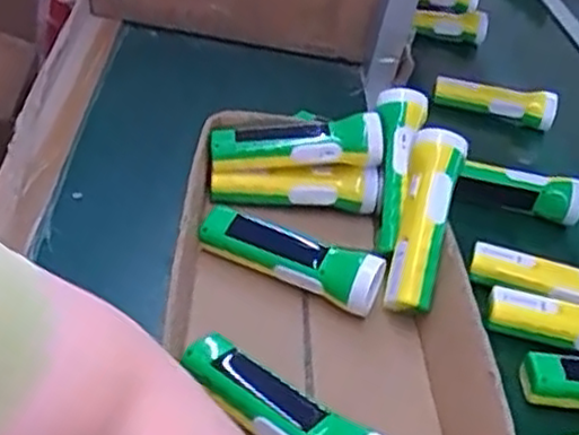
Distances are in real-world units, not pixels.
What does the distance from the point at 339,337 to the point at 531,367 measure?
0.163m

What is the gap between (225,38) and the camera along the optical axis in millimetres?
1101

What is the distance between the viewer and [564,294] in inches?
28.95

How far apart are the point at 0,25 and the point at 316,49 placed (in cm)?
123.0

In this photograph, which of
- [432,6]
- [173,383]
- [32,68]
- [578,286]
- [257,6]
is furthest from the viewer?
[32,68]

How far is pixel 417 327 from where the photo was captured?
67.8 centimetres

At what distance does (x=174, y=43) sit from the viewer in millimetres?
1115

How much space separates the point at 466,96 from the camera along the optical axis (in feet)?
3.608

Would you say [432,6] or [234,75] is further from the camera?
[432,6]

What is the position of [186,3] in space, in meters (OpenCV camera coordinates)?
(-0.143, -0.298, 1.077)

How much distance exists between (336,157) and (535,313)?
23.6cm

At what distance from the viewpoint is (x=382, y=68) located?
3.660 feet

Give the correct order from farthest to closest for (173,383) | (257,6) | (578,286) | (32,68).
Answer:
(32,68) → (257,6) → (578,286) → (173,383)

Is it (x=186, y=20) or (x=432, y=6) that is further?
(x=432, y=6)

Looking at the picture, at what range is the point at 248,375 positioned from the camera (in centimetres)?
56.4

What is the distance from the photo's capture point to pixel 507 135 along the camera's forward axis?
3.766ft

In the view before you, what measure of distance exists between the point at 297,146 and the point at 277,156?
0.073 feet

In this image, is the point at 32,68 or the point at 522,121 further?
the point at 32,68

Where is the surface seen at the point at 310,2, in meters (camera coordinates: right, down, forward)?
(0.031, -0.306, 1.099)

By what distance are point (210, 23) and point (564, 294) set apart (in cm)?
62.3

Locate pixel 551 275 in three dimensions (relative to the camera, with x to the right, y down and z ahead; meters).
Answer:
(0.256, 0.056, 0.757)

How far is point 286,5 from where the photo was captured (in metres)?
1.096

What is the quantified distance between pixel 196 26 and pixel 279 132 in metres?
0.407
